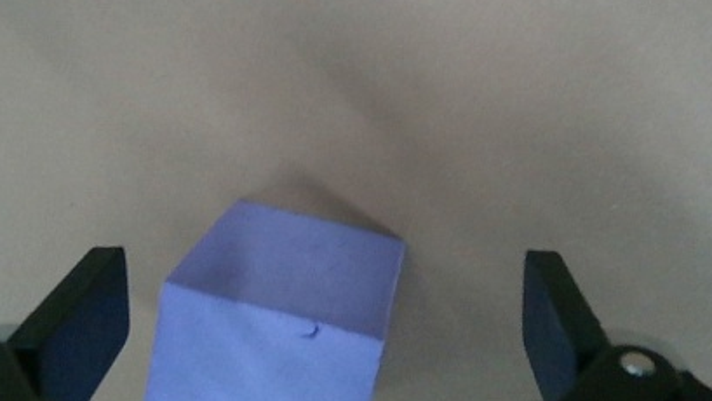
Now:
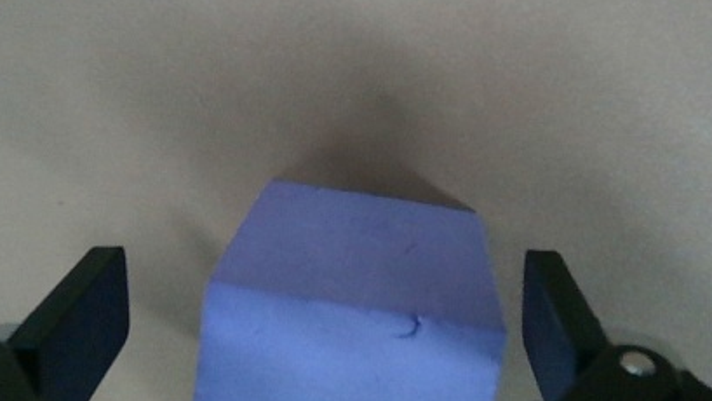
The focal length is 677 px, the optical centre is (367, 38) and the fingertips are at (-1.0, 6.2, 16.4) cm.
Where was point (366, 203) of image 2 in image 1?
[311, 225]
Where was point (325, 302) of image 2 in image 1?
[249, 305]
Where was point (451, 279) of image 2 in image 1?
[356, 293]
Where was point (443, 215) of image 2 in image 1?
[370, 240]
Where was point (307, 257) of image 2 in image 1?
[246, 267]
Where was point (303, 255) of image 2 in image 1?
[243, 265]
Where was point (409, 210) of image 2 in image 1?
[345, 234]
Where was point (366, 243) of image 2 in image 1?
[299, 259]
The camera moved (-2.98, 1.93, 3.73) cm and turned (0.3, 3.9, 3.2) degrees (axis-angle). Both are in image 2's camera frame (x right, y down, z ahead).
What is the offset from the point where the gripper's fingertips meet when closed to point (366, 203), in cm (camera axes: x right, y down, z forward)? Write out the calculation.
Match in image 1: (311, 225)
Lens distortion: small
Without the rotation = (311, 225) rotated by (-0.3, -3.9, -3.2) degrees = (275, 234)
Disparity in x = 275 - 366 = -91 px
Pixels from centre = 275 - 367 = -92 px
Depth = (focal length * move right - pixels from centre * move ahead) / disparity = (677 * (-2.98) - (-92) * 3.73) / (-91) = (-2017.46 - (-343.16)) / (-91) = -1674.3 / (-91) = 18.4 cm
Right of the camera = (x - centre x) * depth / focal length = (366 - 367) * 18.4 / 677 = 0.0 cm
Down from the camera = (y - centre y) * depth / focal length = (203 - 38) * 18.4 / 677 = 4.5 cm
Offset = (right, down, depth) - fingertips = (0.0, 4.5, 18.4) - (-1.0, 6.2, 16.4) = (1.0, -1.7, 2.0) cm
Between the fingers? no
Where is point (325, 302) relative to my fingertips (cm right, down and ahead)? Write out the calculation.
Match in image 1: (249, 305)
Lens distortion: small
Without the rotation = (249, 305) rotated by (-0.3, -3.9, -3.2) degrees = (216, 320)
Disparity in x = 216 - 325 = -109 px
Pixels from centre = 216 - 367 = -151 px
Depth = (focal length * move right - pixels from centre * move ahead) / disparity = (677 * (-2.98) - (-151) * 3.73) / (-109) = (-2017.46 - (-563.23)) / (-109) = -1454.23 / (-109) = 13.3 cm
Right of the camera = (x - centre x) * depth / focal length = (325 - 367) * 13.3 / 677 = -0.8 cm
Down from the camera = (y - centre y) * depth / focal length = (302 - 38) * 13.3 / 677 = 5.2 cm
Offset = (right, down, depth) - fingertips = (-0.8, 5.2, 13.3) - (-1.0, 6.2, 16.4) = (0.2, -1.0, -3.1) cm
Between the fingers? maybe
